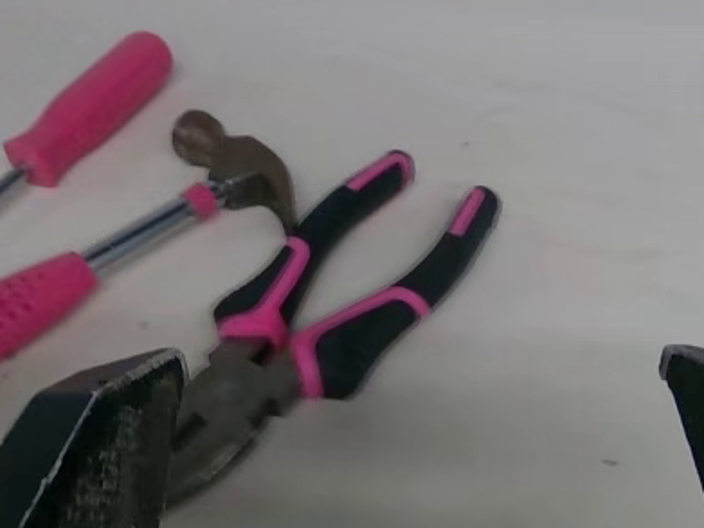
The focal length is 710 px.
- Next: point (x=290, y=251) or point (x=94, y=503), which is closer to the camera? Answer in a sentence.
- Point (x=94, y=503) is closest.
- Range to point (x=278, y=453)? I need it in centimetres. Roughly is fine. Tell me briefly.
- Roughly 17 centimetres.
- Given point (x=126, y=89) and point (x=411, y=202), return the one farther from the camera. Answer in a sentence.
- Point (x=126, y=89) sits farther back.
- i need the depth for point (x=321, y=173)
I need it in centimetres. Roughly is fine. Tell me briefly.
- About 26 centimetres.
